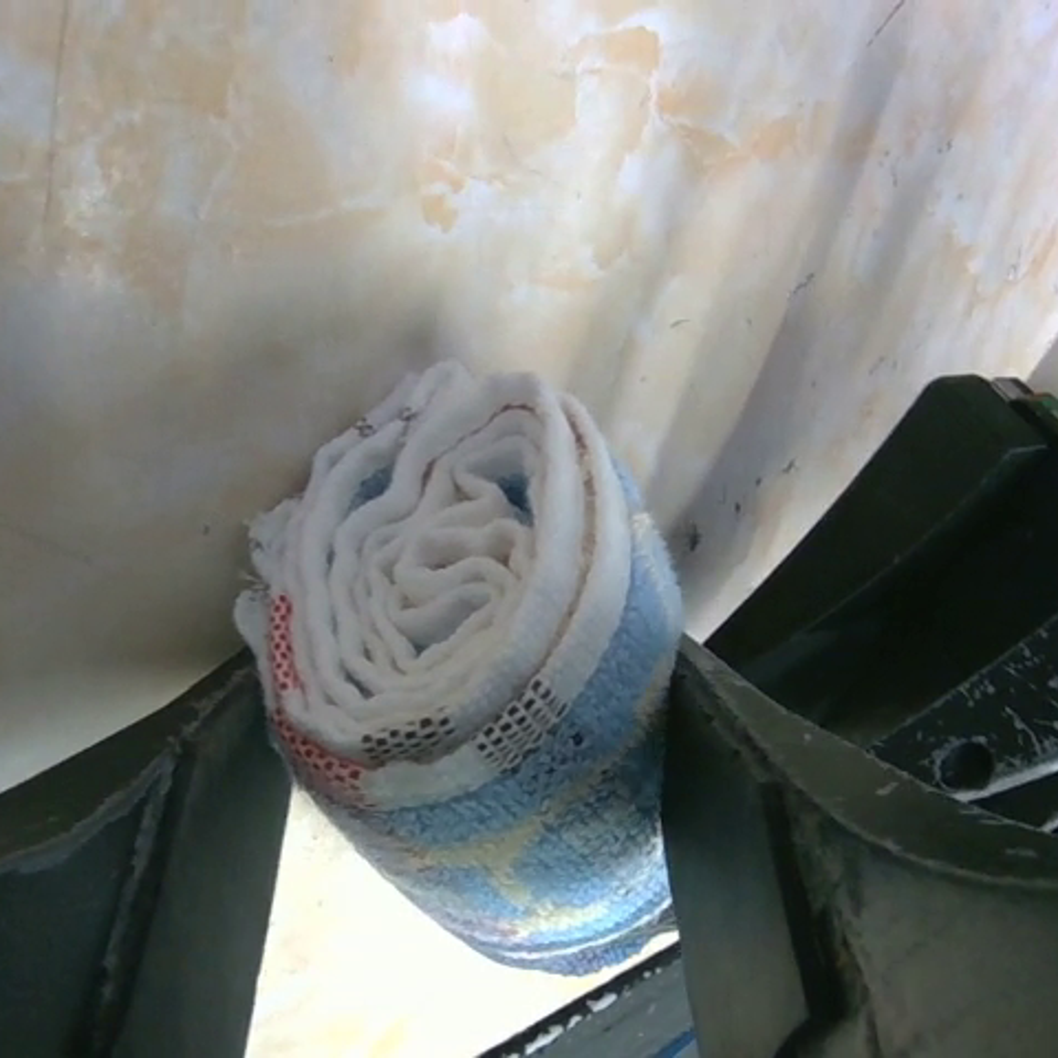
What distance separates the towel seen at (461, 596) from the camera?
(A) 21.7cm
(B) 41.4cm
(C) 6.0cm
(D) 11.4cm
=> D
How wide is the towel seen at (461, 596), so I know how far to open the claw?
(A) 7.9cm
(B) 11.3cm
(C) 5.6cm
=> C
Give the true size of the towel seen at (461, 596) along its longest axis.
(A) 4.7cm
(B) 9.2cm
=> B
